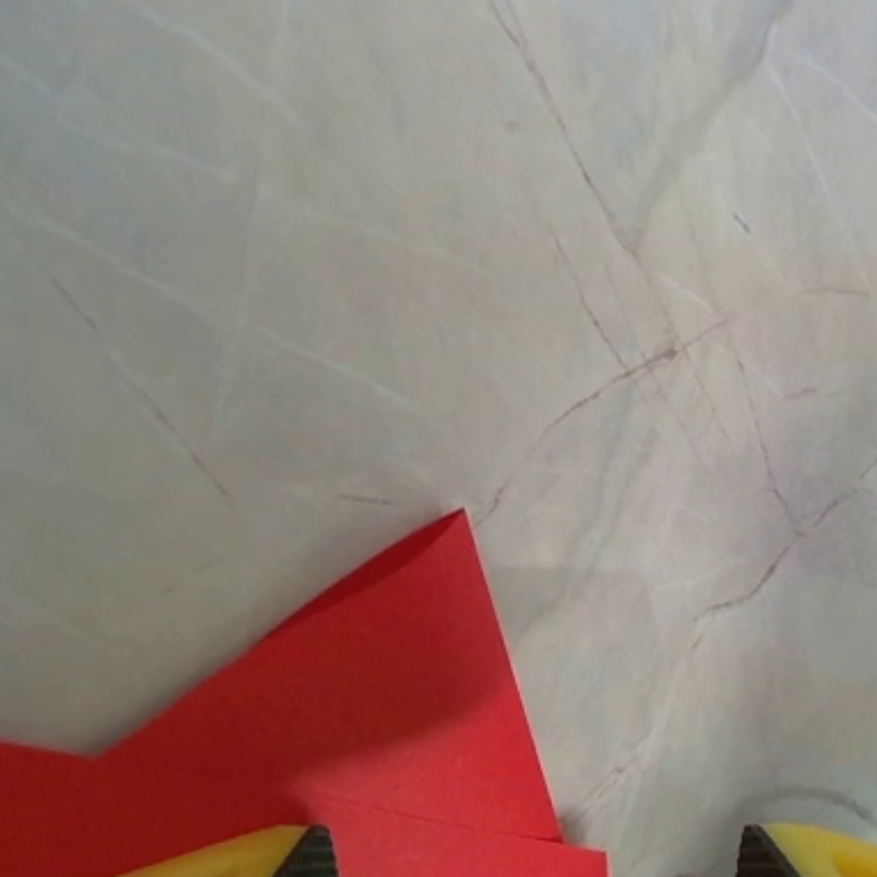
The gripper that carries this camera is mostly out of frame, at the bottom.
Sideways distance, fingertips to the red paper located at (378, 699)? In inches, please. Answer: Around 0.6 in left.
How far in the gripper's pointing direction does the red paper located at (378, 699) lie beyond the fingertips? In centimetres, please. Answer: 1.0 cm or so.
